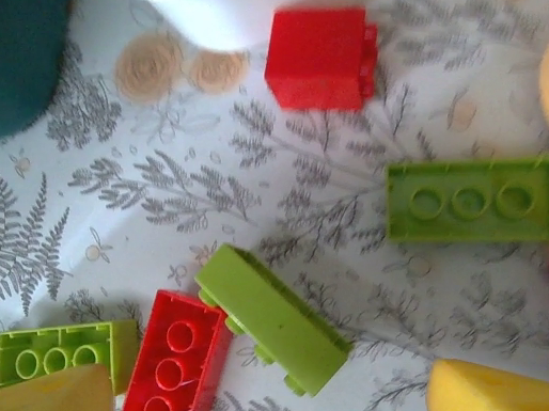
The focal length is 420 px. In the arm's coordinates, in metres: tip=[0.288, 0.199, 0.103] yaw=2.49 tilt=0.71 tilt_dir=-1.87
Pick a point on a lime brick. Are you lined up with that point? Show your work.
Lime brick: at (273, 319)
Where the gripper would land if lowered straight down: (315, 359)
Offset right in the image ≈ -0.015 m
Offset up in the image ≈ 0.014 m
Image right, in the arm's axes = (cos(yaw), sin(yaw)) = (cos(2.49), sin(2.49)) = (-0.795, 0.606)
Image up, in the arm's axes = (-sin(yaw), cos(yaw)) = (-0.606, -0.795)
Move = offset right · image right + offset up · image up = -0.015 · (-0.795, 0.606) + 0.014 · (-0.606, -0.795) = (0.003, -0.020) m
New position = tip + move = (0.288, 0.199) + (0.003, -0.020) = (0.291, 0.179) m
Length of the move = √(0.003² + (-0.020)²) = 0.02022 m
Lined up (within 0.02 m)? 0.02022 ≥ 0.02, so no
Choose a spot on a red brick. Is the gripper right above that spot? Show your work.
Red brick: at (173, 375)
Where the gripper would land if lowered straight down: (315, 359)
Offset right in the image ≈ -0.061 m
Offset up in the image ≈ -0.007 m
Image right, in the arm's axes = (cos(yaw), sin(yaw)) = (cos(2.49), sin(2.49)) = (-0.795, 0.606)
Image up, in the arm's axes = (-sin(yaw), cos(yaw)) = (-0.606, -0.795)
Move = offset right · image right + offset up · image up = -0.061 · (-0.795, 0.606) + (-0.007) · (-0.606, -0.795) = (0.053, -0.031) m
New position = tip + move = (0.288, 0.199) + (0.053, -0.031) = (0.341, 0.168) m
Length of the move = √(0.053² + (-0.031)²) = 0.061 m
Lined up (within 0.02 m)? 0.061 ≥ 0.02, so no
